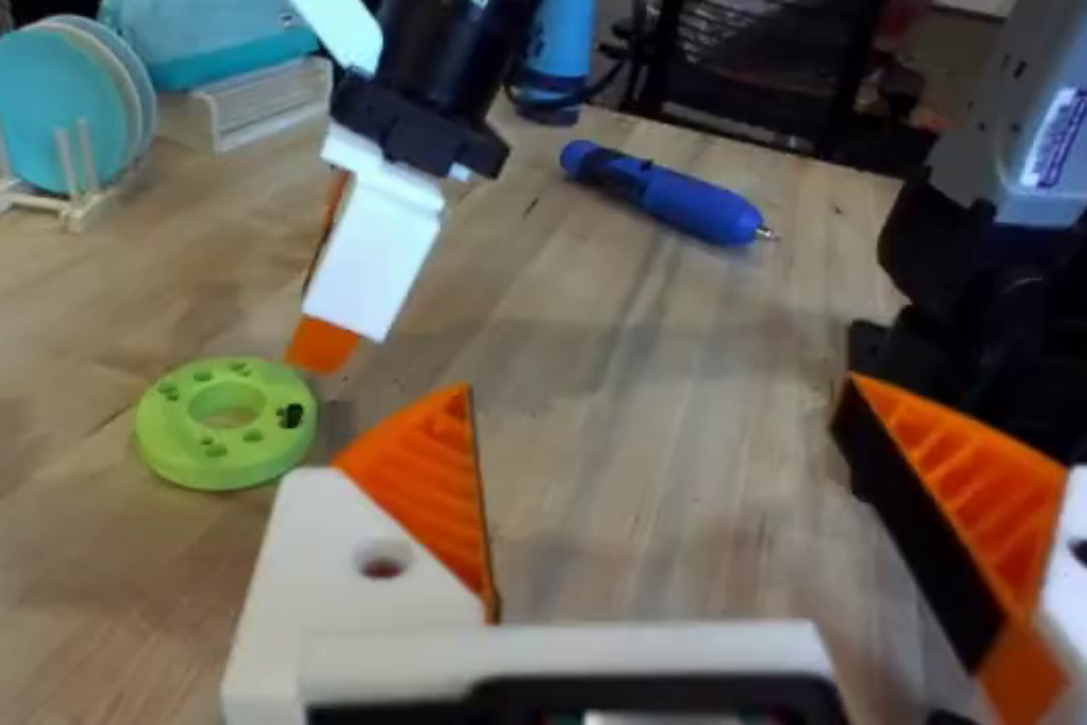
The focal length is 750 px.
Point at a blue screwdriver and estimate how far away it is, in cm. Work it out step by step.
Pixel: (707, 211)
Endpoints: (561, 157), (775, 237)
Apparent span = sqrt((775 - 561)^2 + (237 - 157)^2) = 228 px
True span: about 21.4 cm
Distance from the camera = focal length * true span / apparent span = 750 * 21.4 / 228 = 70.4 cm
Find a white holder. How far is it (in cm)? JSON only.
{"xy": [3, 192], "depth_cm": 56.2}
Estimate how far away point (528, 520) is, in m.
0.378
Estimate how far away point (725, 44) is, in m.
1.803
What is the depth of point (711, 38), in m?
1.805
